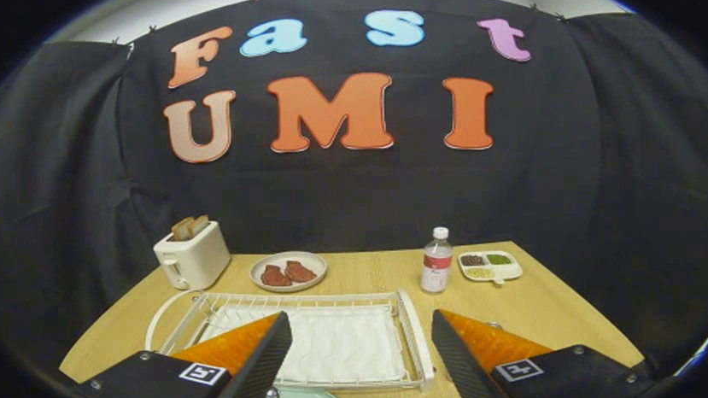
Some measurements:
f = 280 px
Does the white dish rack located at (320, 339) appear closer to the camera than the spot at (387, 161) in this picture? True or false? True
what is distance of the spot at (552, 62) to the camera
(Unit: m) Approximately 0.655 m
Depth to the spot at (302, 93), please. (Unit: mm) Approximately 738 mm
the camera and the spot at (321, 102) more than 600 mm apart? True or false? True
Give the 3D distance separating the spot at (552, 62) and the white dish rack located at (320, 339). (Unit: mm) Approximately 1126 mm
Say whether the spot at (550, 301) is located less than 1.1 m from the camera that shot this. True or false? True
